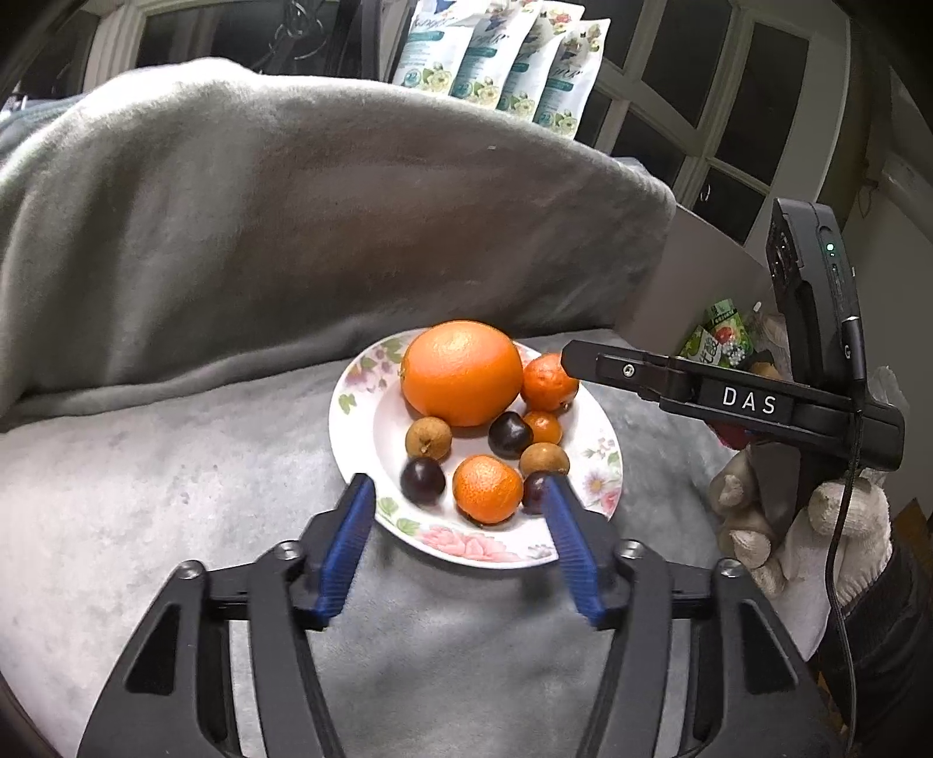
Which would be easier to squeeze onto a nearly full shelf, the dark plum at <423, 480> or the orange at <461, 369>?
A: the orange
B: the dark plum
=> B
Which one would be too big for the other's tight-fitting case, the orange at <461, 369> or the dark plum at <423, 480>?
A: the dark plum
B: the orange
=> B
